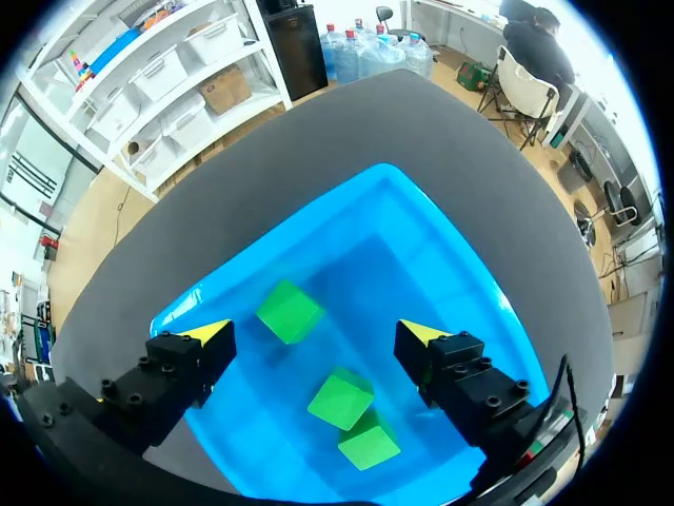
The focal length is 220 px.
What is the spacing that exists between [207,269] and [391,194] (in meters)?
0.17

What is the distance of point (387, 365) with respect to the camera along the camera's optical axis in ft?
0.45

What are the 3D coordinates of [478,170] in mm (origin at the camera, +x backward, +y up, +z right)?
(-176, 77, 157)

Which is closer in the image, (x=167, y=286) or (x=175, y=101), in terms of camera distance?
(x=167, y=286)

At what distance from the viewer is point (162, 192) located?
1197mm

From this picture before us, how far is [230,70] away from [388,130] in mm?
1290

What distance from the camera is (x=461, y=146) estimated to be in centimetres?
18.8

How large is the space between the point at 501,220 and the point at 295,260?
0.611ft

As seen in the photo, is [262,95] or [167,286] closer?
[167,286]

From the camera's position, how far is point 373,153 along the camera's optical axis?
200mm

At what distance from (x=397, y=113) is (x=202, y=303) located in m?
0.26

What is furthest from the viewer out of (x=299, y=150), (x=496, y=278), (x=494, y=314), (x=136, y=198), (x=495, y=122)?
(x=136, y=198)

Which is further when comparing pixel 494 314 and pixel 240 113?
pixel 240 113

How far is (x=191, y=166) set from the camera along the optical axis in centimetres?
121.1

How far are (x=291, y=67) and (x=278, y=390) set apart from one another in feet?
4.95

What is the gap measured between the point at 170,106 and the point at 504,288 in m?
1.55

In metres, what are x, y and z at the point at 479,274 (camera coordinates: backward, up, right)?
(-0.088, -0.014, 0.075)

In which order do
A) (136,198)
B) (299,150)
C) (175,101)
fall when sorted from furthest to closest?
(136,198) → (175,101) → (299,150)

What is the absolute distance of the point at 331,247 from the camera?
14.2 cm

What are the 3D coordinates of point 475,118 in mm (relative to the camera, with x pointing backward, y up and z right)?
(-199, 162, 192)

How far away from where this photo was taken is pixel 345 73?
110.8 cm

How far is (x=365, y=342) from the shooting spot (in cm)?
14.5

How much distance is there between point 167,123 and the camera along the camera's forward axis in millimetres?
896
